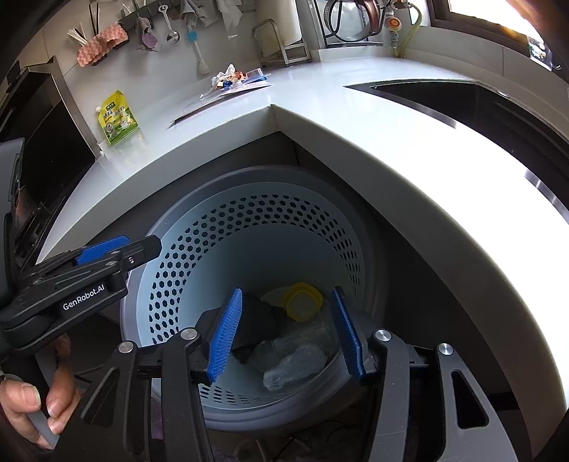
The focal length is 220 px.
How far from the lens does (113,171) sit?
259mm

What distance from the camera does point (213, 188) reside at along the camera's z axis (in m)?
0.258

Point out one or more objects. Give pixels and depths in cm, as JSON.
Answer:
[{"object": "yellow square lid", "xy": [304, 301], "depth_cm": 39.2}]

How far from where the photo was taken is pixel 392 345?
0.223ft

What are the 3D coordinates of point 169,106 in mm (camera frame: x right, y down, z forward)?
(-404, -471, 570)

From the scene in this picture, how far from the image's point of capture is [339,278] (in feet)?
0.900

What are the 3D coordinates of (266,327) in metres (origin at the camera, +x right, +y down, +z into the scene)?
(-0.032, 0.141, 0.344)

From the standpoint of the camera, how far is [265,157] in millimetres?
266

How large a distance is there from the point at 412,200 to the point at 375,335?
0.218 ft

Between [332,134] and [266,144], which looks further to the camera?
[266,144]

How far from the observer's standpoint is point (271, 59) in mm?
517

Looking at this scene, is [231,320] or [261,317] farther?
[261,317]

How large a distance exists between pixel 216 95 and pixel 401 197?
1.278 ft

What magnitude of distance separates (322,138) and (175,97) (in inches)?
28.01

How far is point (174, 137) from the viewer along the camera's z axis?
240 millimetres

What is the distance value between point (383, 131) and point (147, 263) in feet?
0.905

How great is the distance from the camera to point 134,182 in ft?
0.682

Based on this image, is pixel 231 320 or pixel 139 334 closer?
pixel 231 320
